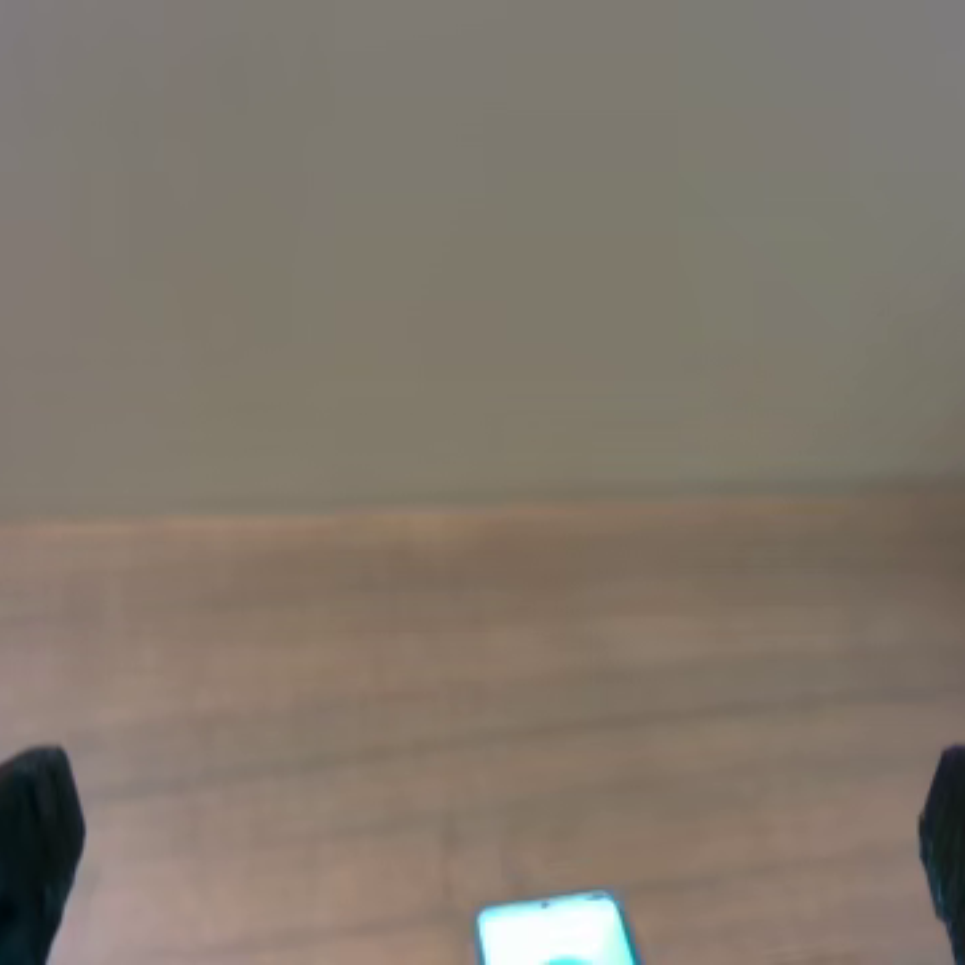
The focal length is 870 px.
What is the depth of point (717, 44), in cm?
52.1
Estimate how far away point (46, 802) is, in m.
0.088
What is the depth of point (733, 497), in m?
0.718
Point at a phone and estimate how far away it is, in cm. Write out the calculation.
Position in the image: (516, 926)
Edge pixels: (478, 927), (625, 927)
Apparent size = 625 - 478 = 147 px
Real size ≈ 6.9 cm
Distance from the camera = focal length × real size / apparent size = 870 × 6.9 / 147 = 40.8 cm
